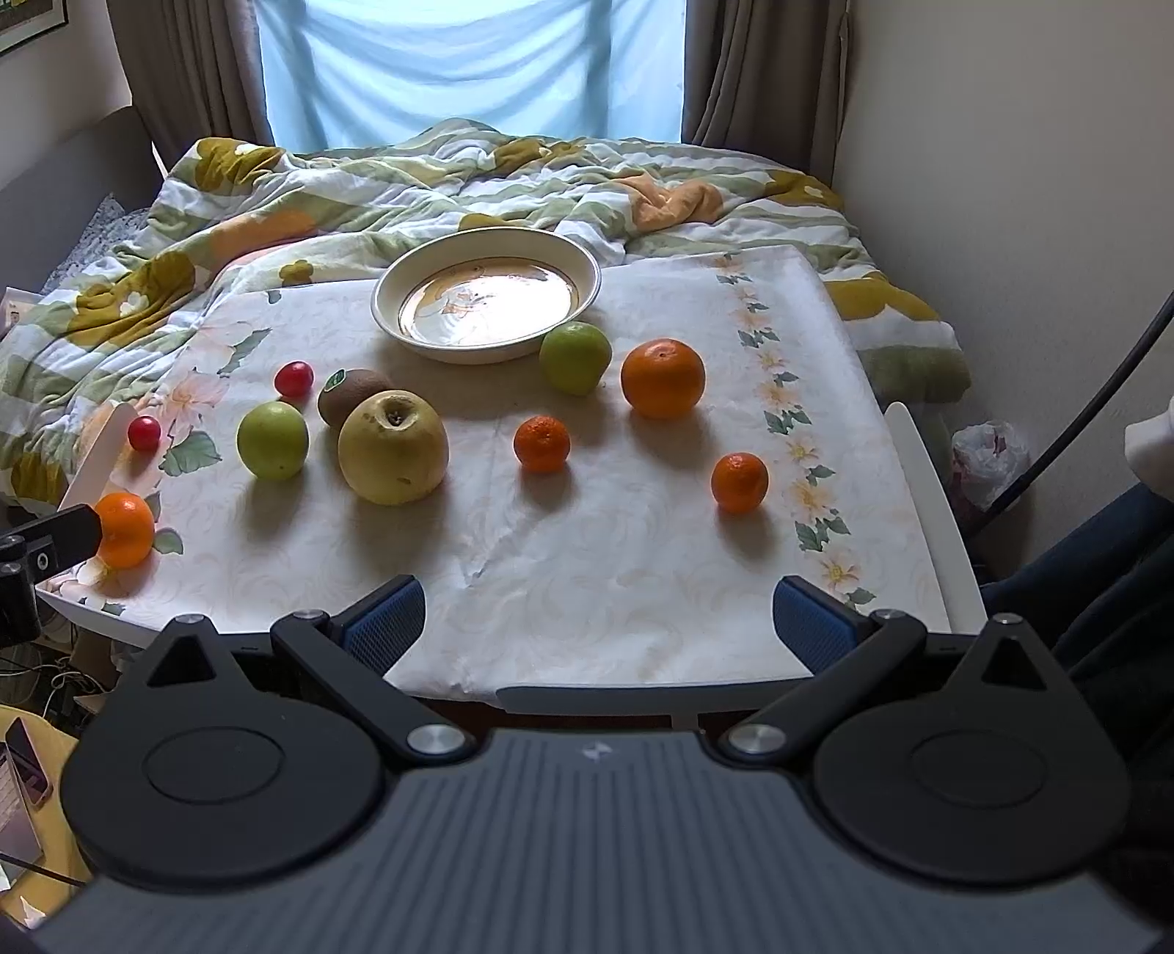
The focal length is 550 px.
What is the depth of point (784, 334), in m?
0.456
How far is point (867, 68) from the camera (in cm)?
97.3
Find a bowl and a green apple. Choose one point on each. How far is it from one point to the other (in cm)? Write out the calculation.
Bowl: pixel (478, 296), depth: about 47.6 cm
Green apple: pixel (393, 442), depth: about 30.2 cm
Gap across the image: about 13.6 cm
Depth gap = 47.6 - 30.2 = 17.4 cm
Total distance = sqrt(gap across the image^2 + depth gap^2) = sqrt(13.6^2 + 17.4^2) = 22.1 cm
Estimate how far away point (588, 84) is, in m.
1.358
